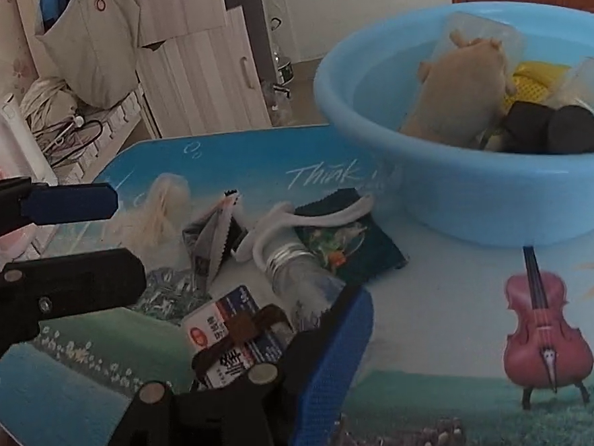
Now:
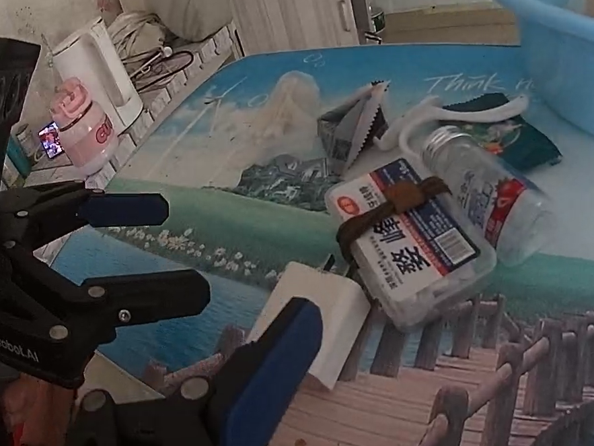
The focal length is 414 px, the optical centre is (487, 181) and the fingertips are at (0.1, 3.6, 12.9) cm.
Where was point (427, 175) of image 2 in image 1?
[265, 303]
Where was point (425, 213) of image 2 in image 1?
[262, 345]
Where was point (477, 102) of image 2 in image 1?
[329, 201]
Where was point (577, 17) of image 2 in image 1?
[391, 133]
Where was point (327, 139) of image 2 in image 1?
[190, 253]
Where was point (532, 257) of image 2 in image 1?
[371, 375]
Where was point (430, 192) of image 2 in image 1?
[266, 323]
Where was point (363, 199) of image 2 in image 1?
[210, 329]
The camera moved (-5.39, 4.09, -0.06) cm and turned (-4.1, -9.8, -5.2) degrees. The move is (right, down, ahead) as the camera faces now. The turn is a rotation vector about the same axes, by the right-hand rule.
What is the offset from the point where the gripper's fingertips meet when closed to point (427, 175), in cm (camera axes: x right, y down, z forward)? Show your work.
Match in image 1: (265, 303)
Lens distortion: too large to triangulate
Depth ≈ 19.8 cm
Right of the camera = (x - centre x) * depth / focal length = (427 - 487) * 19.8 / 414 = -2.9 cm
Down from the camera = (y - centre y) * depth / focal length = (175 - 181) * 19.8 / 414 = -0.3 cm
From the fingertips = (right, down, depth) - fingertips = (-2.9, -0.3, 19.8) - (0.1, 3.6, 12.9) = (-3.0, -3.9, 6.9) cm
Between the fingers? no
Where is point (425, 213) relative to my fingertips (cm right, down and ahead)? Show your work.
Match in image 1: (262, 345)
Lens distortion: too large to triangulate
Depth ≈ 18.3 cm
Right of the camera = (x - centre x) * depth / focal length = (425 - 487) * 18.3 / 414 = -2.7 cm
Down from the camera = (y - centre y) * depth / focal length = (213 - 181) * 18.3 / 414 = 1.4 cm
From the fingertips = (right, down, depth) - fingertips = (-2.7, 1.4, 18.3) - (0.1, 3.6, 12.9) = (-2.8, -2.2, 5.4) cm
Between the fingers? no
